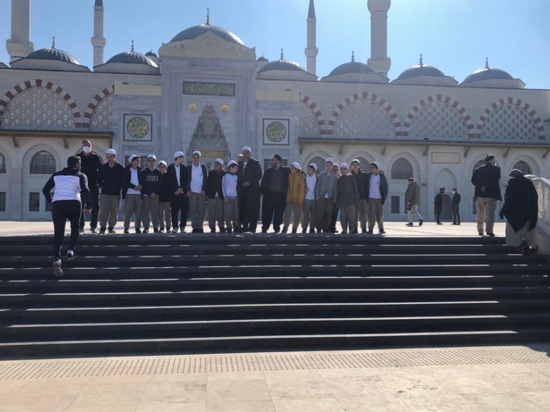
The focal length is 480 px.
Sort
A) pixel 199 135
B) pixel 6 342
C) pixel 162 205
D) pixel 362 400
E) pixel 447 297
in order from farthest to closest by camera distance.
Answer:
pixel 199 135 > pixel 162 205 > pixel 447 297 > pixel 6 342 > pixel 362 400

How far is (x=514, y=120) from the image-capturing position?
27.1m

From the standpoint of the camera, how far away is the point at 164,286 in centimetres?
596

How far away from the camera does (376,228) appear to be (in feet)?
42.9

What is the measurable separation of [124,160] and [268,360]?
17420 millimetres

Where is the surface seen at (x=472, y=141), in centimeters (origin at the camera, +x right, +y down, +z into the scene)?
(978, -320, 2404)

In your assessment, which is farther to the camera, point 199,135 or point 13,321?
point 199,135

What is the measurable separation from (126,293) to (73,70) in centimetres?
2194

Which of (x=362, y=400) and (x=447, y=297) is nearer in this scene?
(x=362, y=400)

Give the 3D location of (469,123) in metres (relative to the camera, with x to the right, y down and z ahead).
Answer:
(10.60, -4.51, 26.39)

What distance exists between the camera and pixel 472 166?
80.0 feet

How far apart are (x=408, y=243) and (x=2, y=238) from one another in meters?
6.08

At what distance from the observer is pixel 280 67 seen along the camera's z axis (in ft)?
93.9

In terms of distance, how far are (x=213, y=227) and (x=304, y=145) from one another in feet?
49.7

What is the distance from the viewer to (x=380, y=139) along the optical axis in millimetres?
23379

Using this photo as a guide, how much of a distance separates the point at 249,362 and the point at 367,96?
23.2 m

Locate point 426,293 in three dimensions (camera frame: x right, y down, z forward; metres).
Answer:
(1.88, 1.09, 6.01)

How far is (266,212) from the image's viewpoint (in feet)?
30.2

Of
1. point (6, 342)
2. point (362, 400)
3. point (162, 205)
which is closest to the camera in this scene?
point (362, 400)

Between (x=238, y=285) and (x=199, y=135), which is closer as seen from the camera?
(x=238, y=285)

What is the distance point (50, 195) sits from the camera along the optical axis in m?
6.47

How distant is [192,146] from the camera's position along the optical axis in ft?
70.9

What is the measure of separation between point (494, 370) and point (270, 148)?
1755cm
